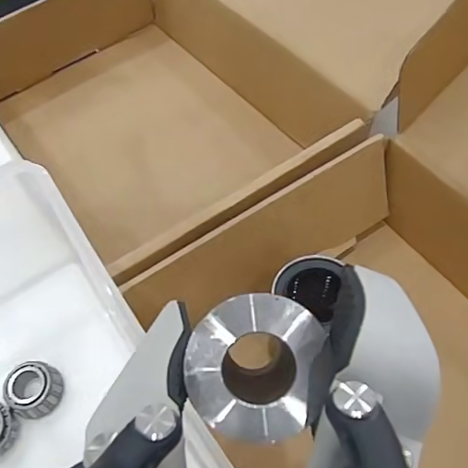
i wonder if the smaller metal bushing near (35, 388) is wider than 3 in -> no
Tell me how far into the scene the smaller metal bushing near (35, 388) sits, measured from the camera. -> 11.7 in
